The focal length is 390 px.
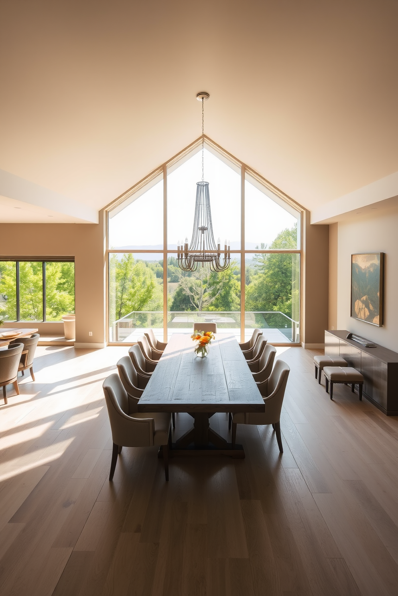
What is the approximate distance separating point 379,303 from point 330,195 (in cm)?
234

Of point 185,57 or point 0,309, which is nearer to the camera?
point 185,57

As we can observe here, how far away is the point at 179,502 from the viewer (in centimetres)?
325

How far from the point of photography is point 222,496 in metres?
3.33

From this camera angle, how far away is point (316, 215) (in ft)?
28.3

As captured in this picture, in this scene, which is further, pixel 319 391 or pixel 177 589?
pixel 319 391

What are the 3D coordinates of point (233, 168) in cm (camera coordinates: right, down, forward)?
(82, -309, 928)

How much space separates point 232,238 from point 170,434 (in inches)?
231

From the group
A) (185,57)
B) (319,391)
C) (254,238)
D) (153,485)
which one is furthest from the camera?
(254,238)

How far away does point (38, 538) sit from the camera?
2842 mm

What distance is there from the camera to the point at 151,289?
938 centimetres

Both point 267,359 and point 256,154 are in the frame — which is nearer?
point 267,359

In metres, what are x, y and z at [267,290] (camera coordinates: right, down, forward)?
(1.67, -0.18, 9.44)

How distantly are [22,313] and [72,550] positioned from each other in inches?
332

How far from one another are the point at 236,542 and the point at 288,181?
694 cm

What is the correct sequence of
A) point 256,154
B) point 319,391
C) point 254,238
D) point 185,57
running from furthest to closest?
1. point 254,238
2. point 256,154
3. point 319,391
4. point 185,57

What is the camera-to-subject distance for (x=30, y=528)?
295 cm

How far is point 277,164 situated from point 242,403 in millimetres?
5519

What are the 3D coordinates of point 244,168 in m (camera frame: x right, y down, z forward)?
(1.07, -3.06, 9.16)

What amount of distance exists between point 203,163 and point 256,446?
6.92 m

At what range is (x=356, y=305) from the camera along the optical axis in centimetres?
714

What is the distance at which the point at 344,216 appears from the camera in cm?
733

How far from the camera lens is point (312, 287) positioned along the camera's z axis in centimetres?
918
